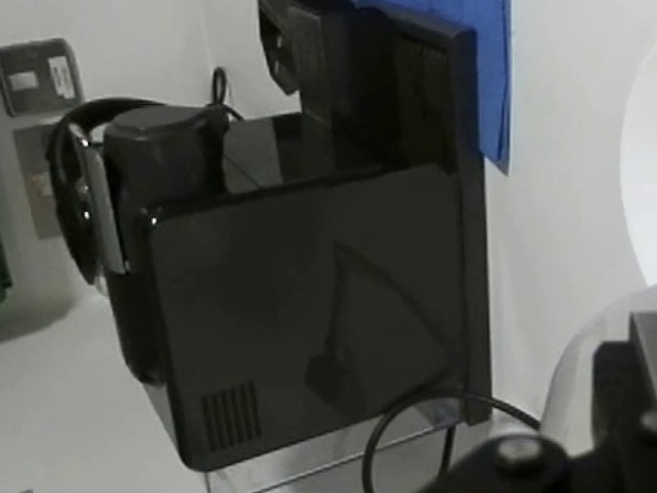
Work out how far pixel (333, 163) is from the camera's viewpoint. Answer in a sentence.
It's 27.1 inches away.

Between pixel (468, 182) and pixel (245, 111), what's closest to the camera? Answer in a sentence.
That would be pixel (468, 182).

At what distance from the camera does pixel (270, 329) appear? Tell me briefly.
About 26.5 inches.

